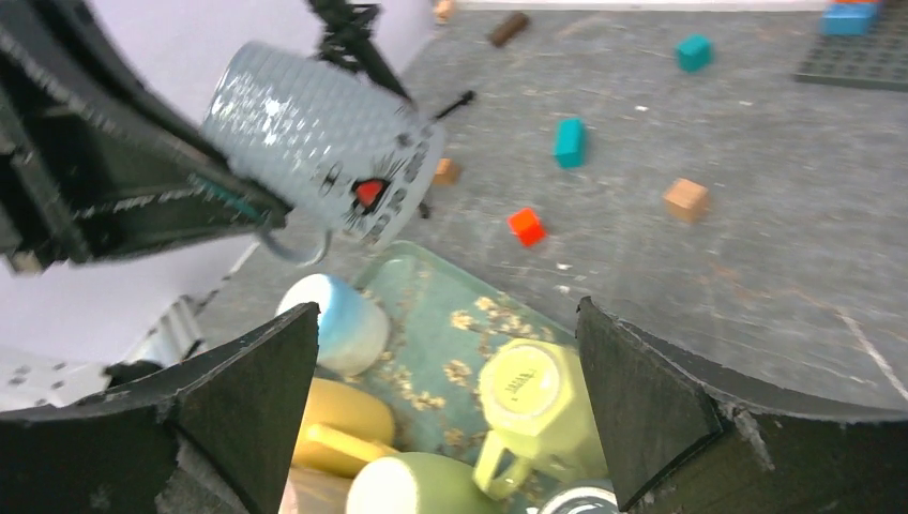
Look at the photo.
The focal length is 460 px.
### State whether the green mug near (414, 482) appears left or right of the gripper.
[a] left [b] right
a

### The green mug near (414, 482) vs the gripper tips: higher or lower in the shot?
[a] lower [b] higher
a

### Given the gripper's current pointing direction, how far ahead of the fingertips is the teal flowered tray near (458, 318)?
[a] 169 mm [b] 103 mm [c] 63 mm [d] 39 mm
a

